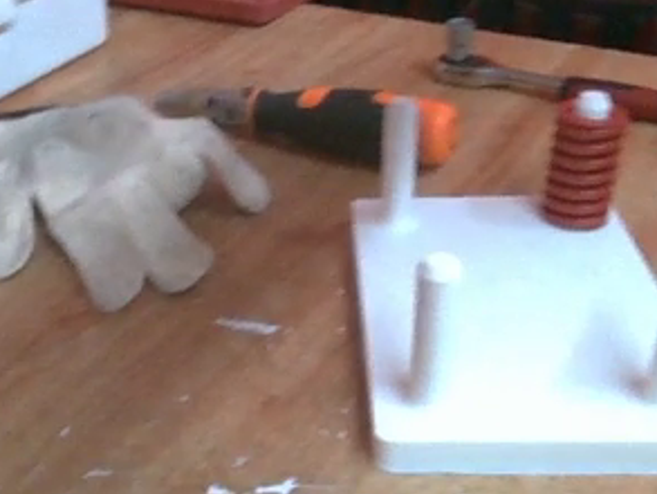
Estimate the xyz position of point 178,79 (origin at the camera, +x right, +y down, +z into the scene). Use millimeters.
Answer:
(-103, -115, 593)

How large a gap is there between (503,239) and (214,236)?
136 mm

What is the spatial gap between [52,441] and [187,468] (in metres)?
0.05

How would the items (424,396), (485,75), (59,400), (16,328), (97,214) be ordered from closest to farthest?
1. (424,396)
2. (59,400)
3. (16,328)
4. (97,214)
5. (485,75)

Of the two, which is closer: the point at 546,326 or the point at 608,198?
the point at 546,326

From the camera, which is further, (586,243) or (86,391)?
(586,243)

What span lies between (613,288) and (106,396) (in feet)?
0.68

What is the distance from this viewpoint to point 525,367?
330 mm

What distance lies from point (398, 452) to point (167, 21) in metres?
0.49

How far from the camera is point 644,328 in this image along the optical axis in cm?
34.9

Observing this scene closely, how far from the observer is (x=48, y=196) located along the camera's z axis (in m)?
0.43

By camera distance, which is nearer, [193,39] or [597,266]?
[597,266]

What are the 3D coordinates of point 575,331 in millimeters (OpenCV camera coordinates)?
(92, 32, 347)

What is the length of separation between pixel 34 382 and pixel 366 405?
131 mm

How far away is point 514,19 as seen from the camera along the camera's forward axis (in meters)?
0.71

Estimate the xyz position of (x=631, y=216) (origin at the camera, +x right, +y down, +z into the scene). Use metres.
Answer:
(0.145, -0.015, 0.447)

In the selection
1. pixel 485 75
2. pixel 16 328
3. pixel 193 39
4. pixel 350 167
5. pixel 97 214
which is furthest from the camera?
pixel 193 39

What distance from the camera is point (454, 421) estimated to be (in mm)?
307

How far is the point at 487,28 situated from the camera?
718 mm

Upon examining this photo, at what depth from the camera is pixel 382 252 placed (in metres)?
0.39

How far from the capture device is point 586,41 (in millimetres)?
694

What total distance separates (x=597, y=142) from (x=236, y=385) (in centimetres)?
18.4

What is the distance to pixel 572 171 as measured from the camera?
0.40 metres
